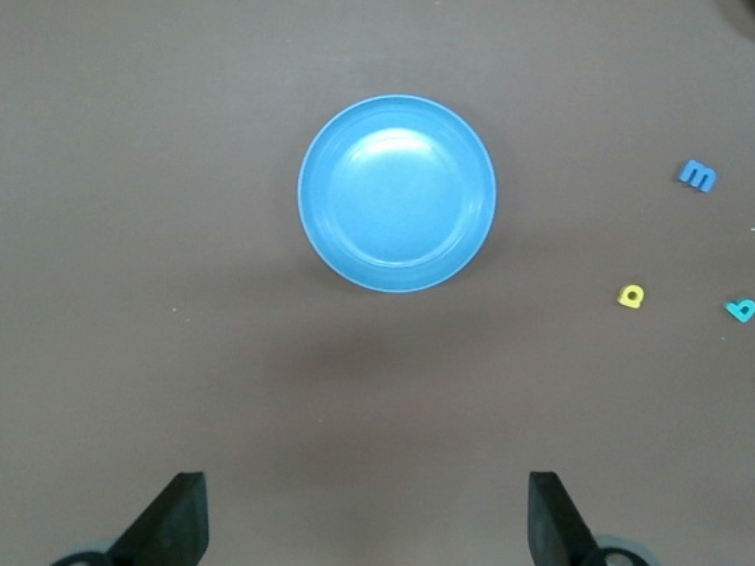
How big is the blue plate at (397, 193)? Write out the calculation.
Physical size: about 20.1 cm
Opposite edges: (302, 162), (491, 225)
Size in pixels = sqrt((491 - 302)^2 + (225 - 162)^2) = 199 px
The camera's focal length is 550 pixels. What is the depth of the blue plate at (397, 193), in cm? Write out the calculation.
Distance = focal length * physical size / size in pixels = 550 * 20.1 / 199 = 55.6 cm
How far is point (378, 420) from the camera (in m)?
0.628
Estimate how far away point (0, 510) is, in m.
0.629
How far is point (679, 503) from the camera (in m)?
0.675
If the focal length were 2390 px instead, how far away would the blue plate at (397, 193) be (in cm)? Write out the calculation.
Distance = focal length * physical size / size in pixels = 2390 * 20.1 / 199 = 241.4 cm
